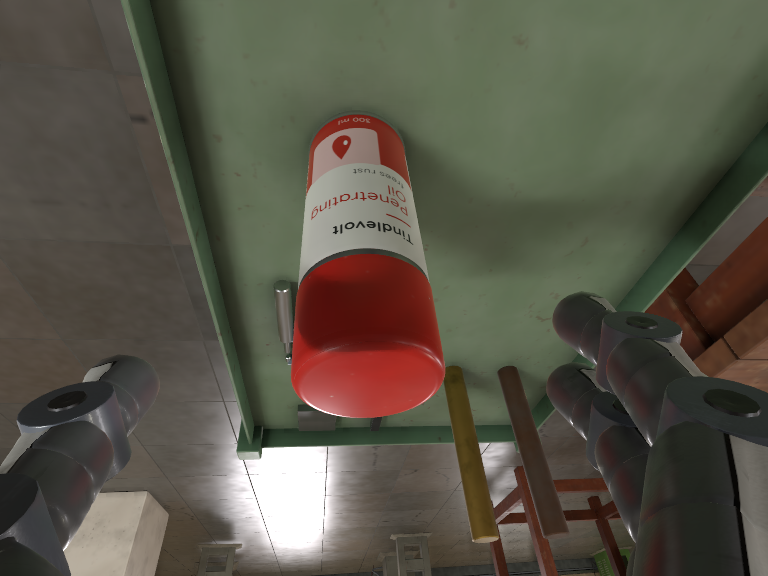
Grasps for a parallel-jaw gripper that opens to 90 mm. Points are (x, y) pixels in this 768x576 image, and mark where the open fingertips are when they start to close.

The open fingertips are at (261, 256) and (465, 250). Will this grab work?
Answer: No

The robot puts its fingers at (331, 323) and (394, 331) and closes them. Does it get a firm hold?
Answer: No

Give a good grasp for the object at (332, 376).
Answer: [[271, 329], [458, 319]]

